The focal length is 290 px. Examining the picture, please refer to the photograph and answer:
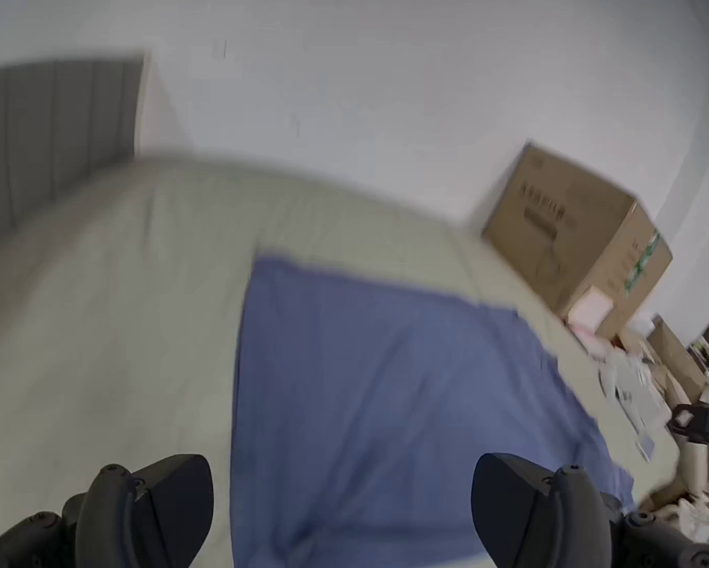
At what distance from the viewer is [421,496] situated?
0.787 ft

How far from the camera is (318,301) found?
1.460 feet

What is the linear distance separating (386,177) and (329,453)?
3.542 feet

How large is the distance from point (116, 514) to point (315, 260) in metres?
0.517

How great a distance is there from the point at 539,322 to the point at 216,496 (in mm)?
877

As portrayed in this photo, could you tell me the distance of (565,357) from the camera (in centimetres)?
64.1

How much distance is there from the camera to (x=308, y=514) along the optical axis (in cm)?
19.6

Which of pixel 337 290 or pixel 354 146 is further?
pixel 354 146

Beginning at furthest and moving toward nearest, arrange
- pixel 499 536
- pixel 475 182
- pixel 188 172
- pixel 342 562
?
pixel 475 182 > pixel 188 172 > pixel 342 562 > pixel 499 536

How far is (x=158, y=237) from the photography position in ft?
1.444

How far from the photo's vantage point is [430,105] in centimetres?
98.6

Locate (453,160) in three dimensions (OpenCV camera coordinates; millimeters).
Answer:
(410, -521, 1127)

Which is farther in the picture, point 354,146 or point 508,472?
point 354,146

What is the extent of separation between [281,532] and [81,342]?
0.979 ft

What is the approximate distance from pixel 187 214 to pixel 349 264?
0.351 meters

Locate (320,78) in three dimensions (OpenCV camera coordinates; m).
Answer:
(-0.110, -0.729, 0.884)

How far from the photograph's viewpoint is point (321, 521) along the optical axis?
194mm

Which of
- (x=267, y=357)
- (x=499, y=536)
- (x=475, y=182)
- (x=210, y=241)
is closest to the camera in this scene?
(x=499, y=536)

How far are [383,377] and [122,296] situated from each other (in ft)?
1.200

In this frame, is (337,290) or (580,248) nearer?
(337,290)

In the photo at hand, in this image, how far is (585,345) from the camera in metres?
0.772

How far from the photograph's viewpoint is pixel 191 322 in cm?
32.5

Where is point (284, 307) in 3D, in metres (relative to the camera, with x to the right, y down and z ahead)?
(-0.099, 0.031, 0.406)
